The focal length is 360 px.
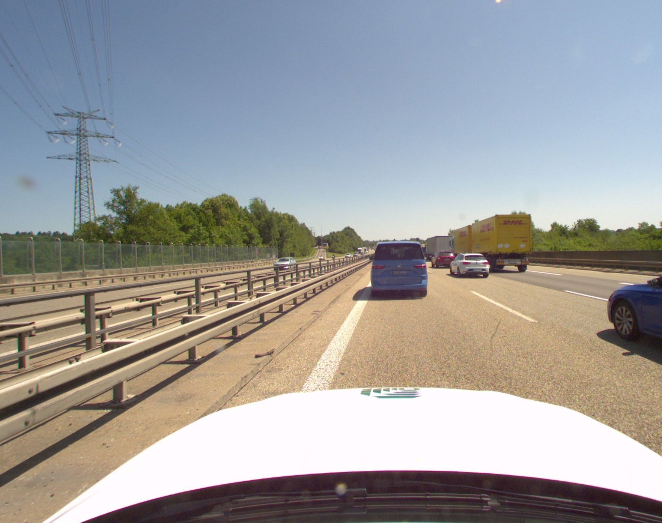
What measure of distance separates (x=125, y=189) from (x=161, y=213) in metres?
10.2

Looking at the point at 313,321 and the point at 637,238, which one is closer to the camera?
the point at 313,321

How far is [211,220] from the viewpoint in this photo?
80.8 meters

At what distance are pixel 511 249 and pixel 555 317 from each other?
17995 mm

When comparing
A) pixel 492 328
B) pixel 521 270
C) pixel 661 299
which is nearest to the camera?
pixel 661 299

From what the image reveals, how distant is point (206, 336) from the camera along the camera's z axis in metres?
4.80

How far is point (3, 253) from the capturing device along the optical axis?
1037 inches

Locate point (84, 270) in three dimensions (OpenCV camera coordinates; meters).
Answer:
(-19.11, 0.63, 32.19)

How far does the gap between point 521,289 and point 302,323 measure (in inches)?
389

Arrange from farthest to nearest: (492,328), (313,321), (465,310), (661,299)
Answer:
(465,310)
(313,321)
(492,328)
(661,299)

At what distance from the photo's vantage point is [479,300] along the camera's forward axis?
10530 millimetres

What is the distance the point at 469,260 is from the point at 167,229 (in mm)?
70071

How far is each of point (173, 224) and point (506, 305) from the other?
269ft

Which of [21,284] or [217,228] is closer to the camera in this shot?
[21,284]

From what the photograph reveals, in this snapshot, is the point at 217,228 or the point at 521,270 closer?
the point at 521,270

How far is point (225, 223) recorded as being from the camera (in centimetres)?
8425

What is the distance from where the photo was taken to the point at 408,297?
38.1ft

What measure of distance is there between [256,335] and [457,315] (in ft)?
14.7

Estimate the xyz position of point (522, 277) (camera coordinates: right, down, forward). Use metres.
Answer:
(10.78, 0.89, 19.06)

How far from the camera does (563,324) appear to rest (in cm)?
673

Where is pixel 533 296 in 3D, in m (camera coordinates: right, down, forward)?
(6.62, 1.14, 11.07)

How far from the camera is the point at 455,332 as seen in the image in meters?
6.44

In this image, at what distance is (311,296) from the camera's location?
12.2 m
